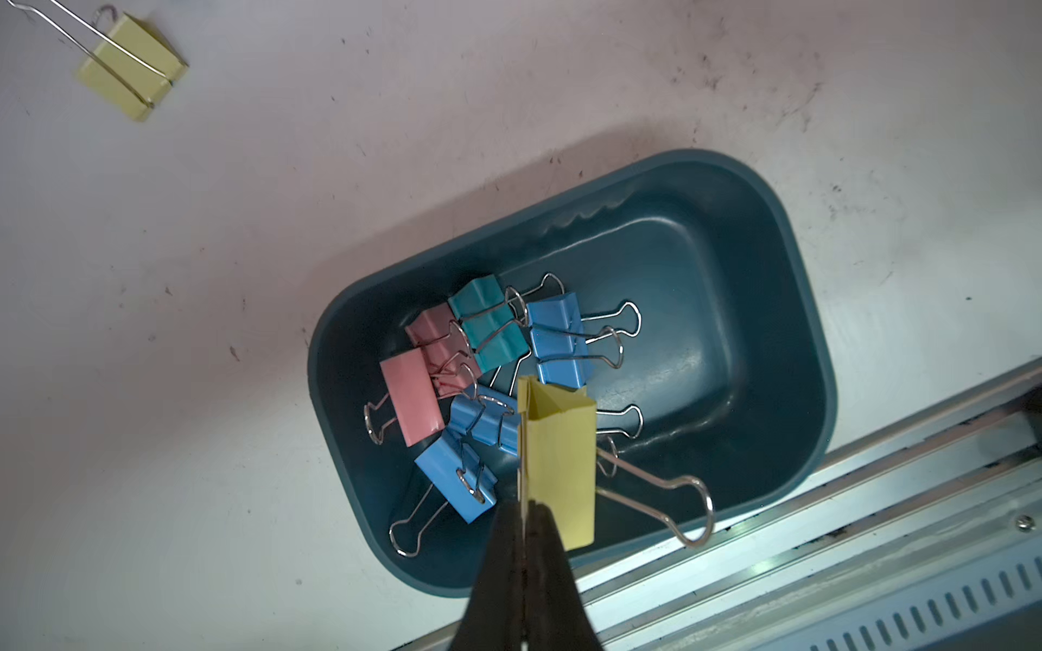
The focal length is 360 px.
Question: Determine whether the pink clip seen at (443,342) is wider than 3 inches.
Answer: No

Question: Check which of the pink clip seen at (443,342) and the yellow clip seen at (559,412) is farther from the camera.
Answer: The pink clip

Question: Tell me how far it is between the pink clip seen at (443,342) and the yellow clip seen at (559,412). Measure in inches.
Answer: Approximately 4.7 inches

